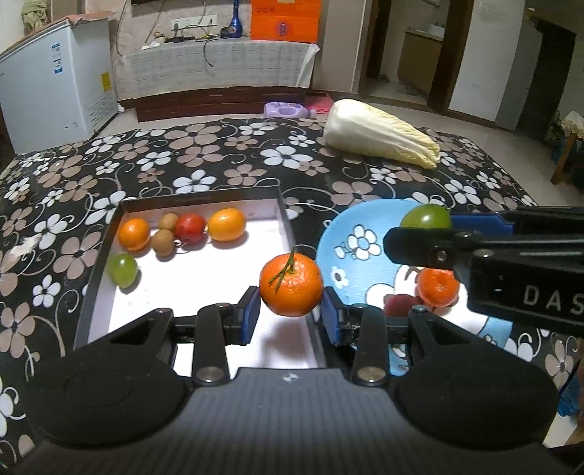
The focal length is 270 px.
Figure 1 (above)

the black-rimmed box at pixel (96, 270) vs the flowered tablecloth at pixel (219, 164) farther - The flowered tablecloth.
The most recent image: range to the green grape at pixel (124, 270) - 8.2 in.
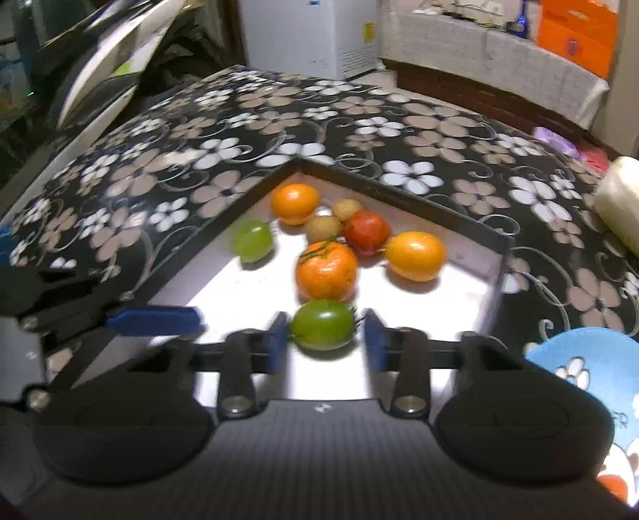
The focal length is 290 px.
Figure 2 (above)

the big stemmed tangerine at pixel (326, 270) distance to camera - 6.4 in.
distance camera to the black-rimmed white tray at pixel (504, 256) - 6.3 in.
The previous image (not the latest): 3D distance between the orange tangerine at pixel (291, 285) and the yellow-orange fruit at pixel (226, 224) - 5.1 in.
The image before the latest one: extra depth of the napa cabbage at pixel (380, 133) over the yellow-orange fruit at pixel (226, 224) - 5.2 in.
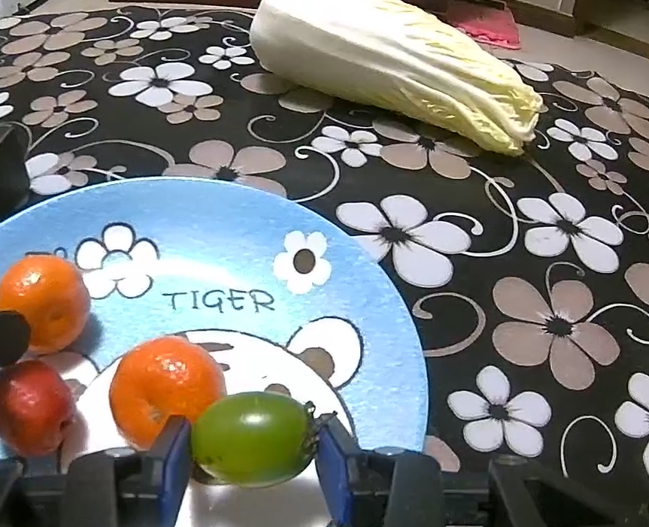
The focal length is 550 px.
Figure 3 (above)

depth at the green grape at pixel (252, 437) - 5.1 in.
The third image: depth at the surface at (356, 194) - 12.2 in.
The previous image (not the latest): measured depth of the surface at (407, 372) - 2.8 in.
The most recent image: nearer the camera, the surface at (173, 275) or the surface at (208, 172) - The surface at (173, 275).
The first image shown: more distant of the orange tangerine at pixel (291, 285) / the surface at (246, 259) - The surface at (246, 259).
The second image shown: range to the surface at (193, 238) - 6.9 in.
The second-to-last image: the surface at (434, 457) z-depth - 1.5 in.
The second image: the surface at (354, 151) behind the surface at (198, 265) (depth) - 4.7 in.
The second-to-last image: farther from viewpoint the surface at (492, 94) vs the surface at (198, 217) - The surface at (492, 94).
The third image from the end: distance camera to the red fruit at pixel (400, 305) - 7.6 in.
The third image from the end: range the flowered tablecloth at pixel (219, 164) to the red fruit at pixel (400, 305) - 12.0 in.
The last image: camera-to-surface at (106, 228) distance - 9.7 in.
